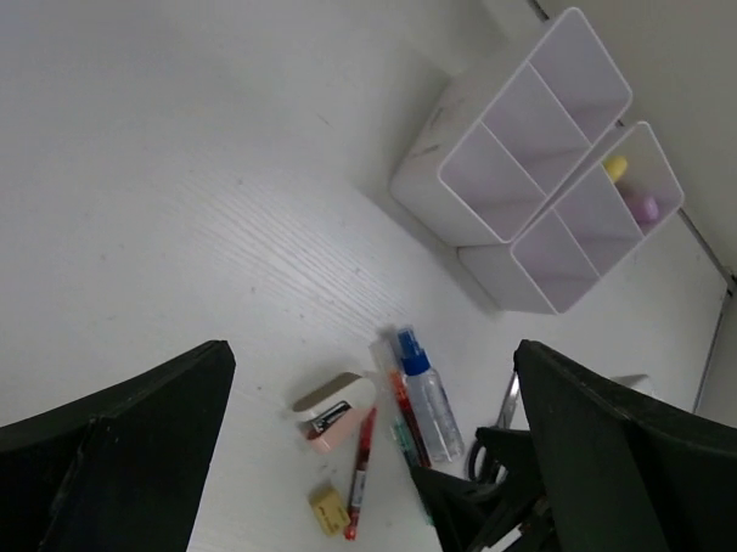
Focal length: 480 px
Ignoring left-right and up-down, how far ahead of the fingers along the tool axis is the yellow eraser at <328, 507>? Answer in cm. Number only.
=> 2.7
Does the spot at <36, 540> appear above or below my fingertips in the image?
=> Below.
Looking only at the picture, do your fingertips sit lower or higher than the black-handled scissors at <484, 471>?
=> Higher.
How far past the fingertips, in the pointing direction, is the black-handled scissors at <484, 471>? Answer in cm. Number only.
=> 8.5
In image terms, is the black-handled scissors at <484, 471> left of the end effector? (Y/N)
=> N.
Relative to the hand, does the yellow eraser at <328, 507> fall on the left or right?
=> left
